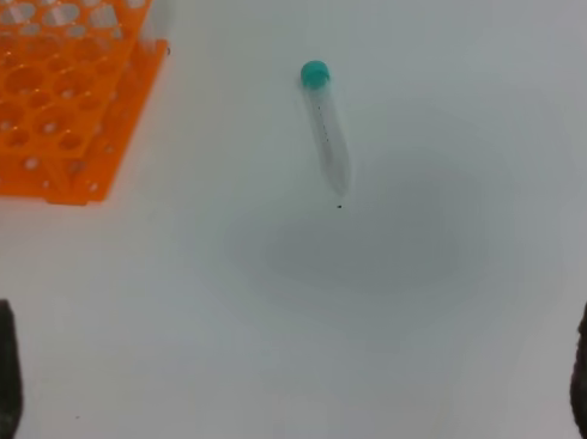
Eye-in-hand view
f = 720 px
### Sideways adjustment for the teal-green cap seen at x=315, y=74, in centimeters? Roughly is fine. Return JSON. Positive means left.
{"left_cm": -3}

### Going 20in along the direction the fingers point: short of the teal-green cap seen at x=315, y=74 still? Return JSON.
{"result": false}

